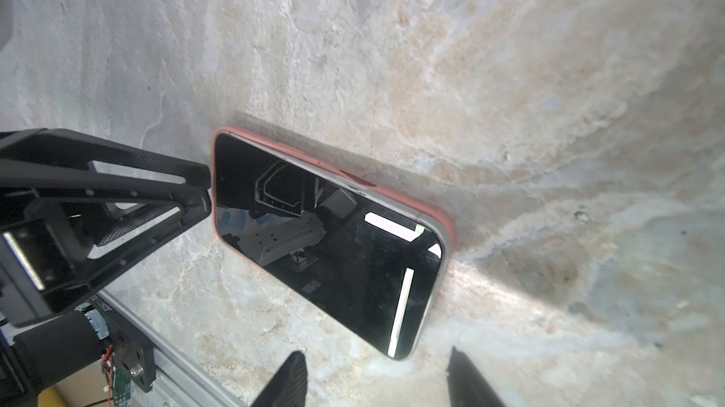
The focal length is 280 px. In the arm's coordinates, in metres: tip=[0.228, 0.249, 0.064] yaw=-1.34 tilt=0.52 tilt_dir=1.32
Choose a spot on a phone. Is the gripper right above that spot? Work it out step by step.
Phone: at (358, 245)
Spot straight below the gripper: (411, 309)
Gap right in the picture ≈ -0.027 m
Gap up in the picture ≈ 0.025 m
Picture right, in the arm's axes = (cos(yaw), sin(yaw)) = (cos(-1.34), sin(-1.34)) = (0.229, -0.973)
Picture up, in the arm's axes = (-sin(yaw), cos(yaw)) = (0.973, 0.229)
Move = gap right × picture right + gap up × picture up = -0.027 × (0.229, -0.973) + 0.025 × (0.973, 0.229) = (0.018, 0.032) m
Target = tip + move = (0.228, 0.249) + (0.018, 0.032) = (0.246, 0.281) m
Length of the move = √(0.018² + 0.032²) = 0.037 m
Lined up (within 0.02 m)? 0.037 ≥ 0.02, so no
